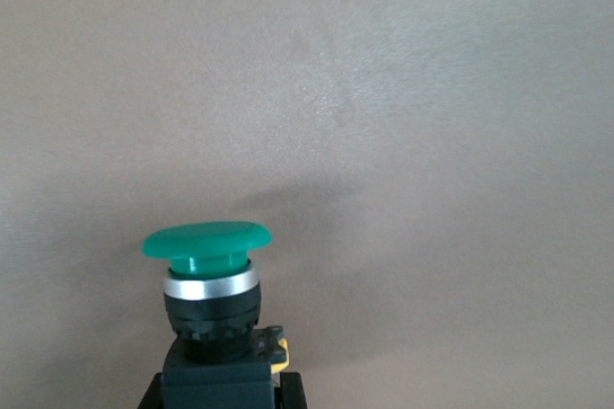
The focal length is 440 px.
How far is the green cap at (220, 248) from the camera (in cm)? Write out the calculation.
Real span ≈ 3.4 cm
Edge pixels: (148, 256), (265, 244)
Span in the image = √((265 - 148)² + (256 - 244)²) = 118 px
Depth = focal length · real span / span in the image = 440 · 3.4 / 118 = 12.7 cm
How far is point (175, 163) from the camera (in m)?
0.17
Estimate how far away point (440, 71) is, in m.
0.17
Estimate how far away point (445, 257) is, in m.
0.19
